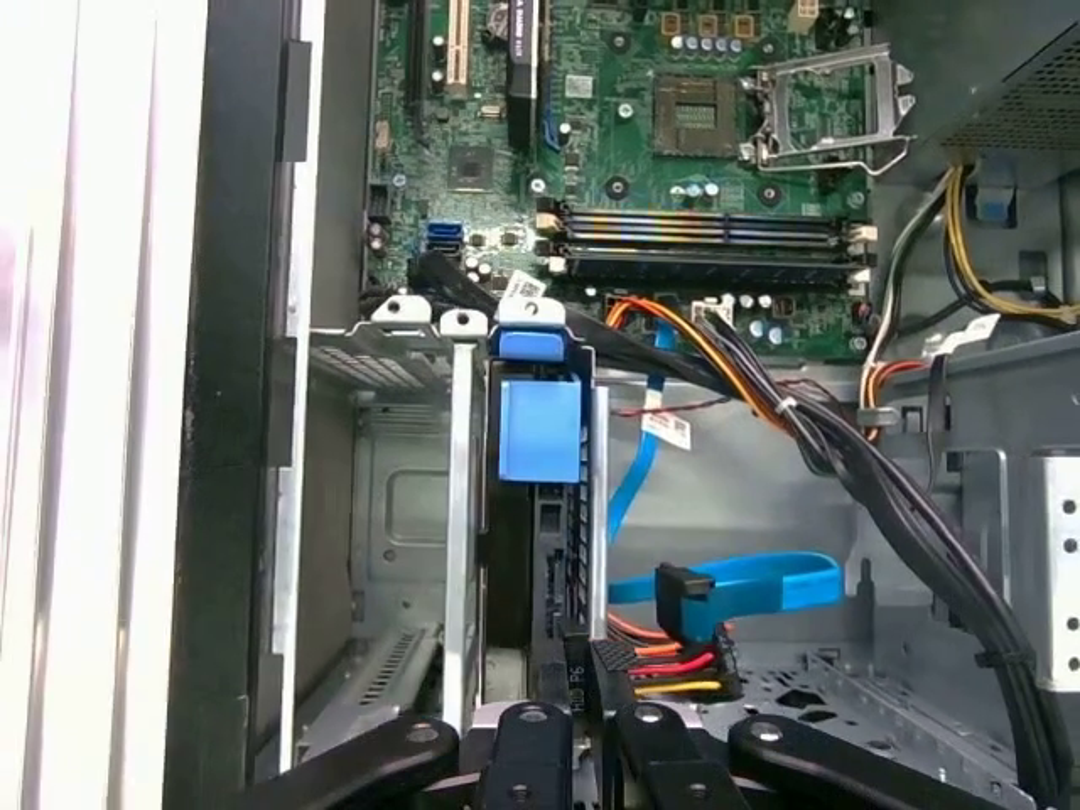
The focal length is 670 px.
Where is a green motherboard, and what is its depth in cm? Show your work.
Location: (643, 122)
Edge pixels: (372, 174), (867, 181)
Size in the image = √((867 - 372)² + (181 - 174)²) = 495 px
True size ≈ 24.2 cm
Distance from the camera = focal length · true size / size in the image = 670 · 24.2 / 495 = 32.8 cm
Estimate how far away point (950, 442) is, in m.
0.26
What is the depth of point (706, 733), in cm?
11.1
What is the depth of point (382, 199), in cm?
31.5
